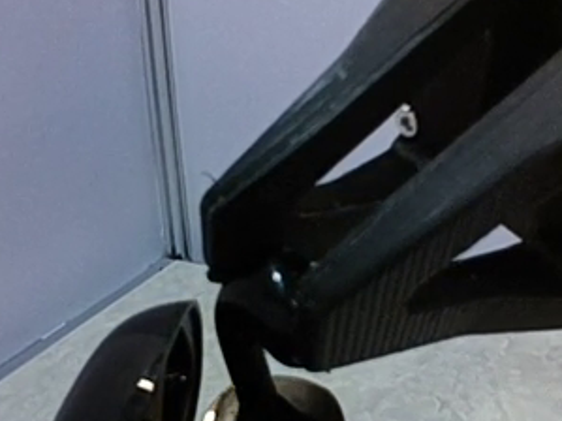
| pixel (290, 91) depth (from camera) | 84.7 cm |
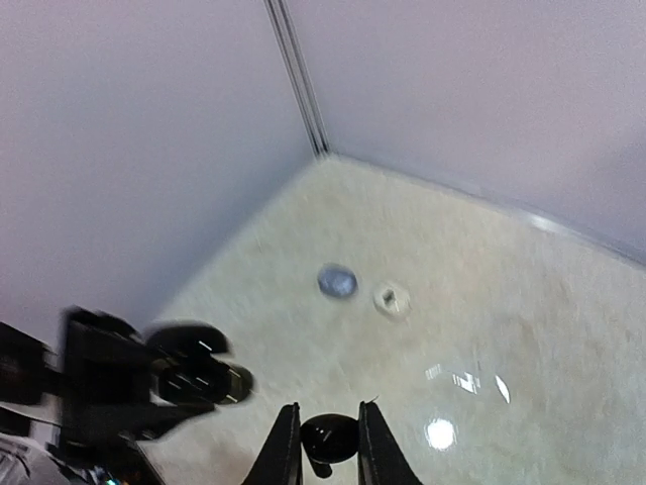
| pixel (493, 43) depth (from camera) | 40.0 cm |
